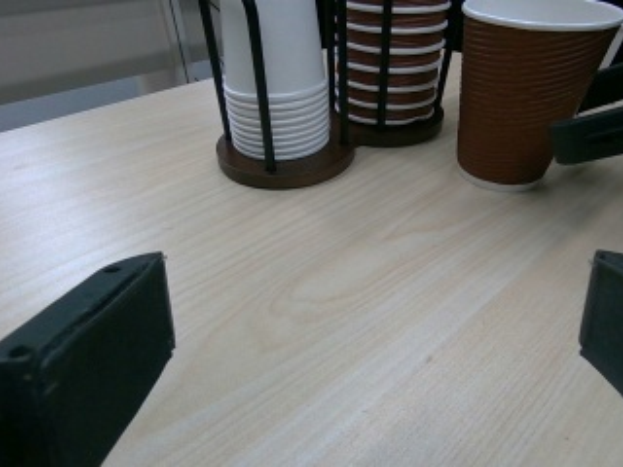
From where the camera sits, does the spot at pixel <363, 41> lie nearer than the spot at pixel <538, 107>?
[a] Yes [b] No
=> [b]
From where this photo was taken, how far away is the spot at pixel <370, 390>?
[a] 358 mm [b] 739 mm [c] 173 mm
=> [c]
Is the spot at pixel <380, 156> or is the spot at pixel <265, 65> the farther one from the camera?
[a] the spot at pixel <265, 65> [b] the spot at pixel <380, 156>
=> [b]
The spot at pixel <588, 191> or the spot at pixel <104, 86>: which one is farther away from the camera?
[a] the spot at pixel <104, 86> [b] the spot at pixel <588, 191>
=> [a]
